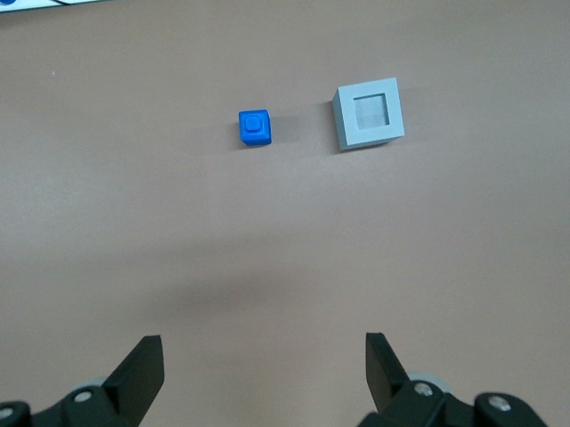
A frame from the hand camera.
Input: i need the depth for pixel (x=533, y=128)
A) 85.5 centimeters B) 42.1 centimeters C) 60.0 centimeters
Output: C
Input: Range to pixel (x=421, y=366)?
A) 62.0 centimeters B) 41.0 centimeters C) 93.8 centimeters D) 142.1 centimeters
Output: A
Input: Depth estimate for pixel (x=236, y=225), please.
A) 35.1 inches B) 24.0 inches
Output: B
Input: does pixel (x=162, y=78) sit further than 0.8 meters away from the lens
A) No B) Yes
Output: A
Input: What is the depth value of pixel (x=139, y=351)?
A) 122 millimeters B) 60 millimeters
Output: A
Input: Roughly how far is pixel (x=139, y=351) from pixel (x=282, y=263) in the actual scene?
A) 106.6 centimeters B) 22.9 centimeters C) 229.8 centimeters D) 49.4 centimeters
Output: D
